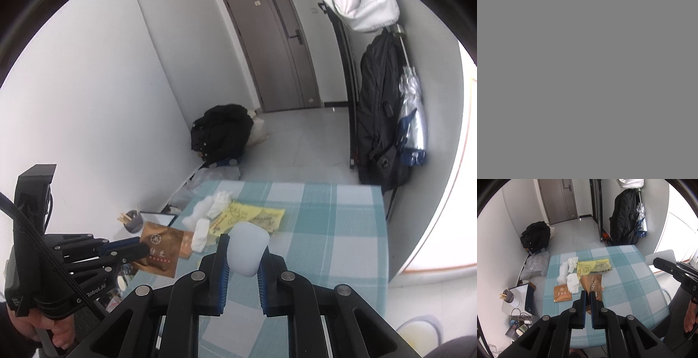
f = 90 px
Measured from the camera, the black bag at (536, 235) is 32.3 in away.
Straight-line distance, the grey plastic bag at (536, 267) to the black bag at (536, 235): 15.7 in.
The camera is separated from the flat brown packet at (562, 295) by 10.5 in.
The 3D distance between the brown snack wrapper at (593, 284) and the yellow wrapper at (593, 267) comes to 7.6 in.
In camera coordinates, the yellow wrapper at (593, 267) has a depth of 12.4 in.
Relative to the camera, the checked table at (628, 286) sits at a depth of 10.5 in.
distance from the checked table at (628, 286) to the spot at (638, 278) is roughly 2.2 in
